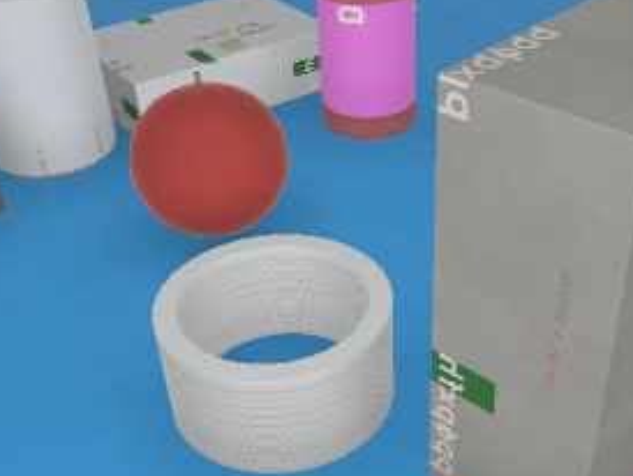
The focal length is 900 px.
<question>Measure the box seen at (604, 243) to the can seen at (31, 61), straight line. [centimetres] Tell me briefly.</question>
<answer>My estimate is 37.1 centimetres.</answer>
<question>Measure the spot at pixel (366, 49) to the spot at pixel (627, 266), straight line. [centimetres] Tell me briefly.</question>
<answer>My estimate is 33.6 centimetres.</answer>
<question>Measure the spot at pixel (183, 382) to the spot at pixel (421, 474), straight line. [centimetres] Tell me briefly.</question>
<answer>My estimate is 9.6 centimetres.</answer>
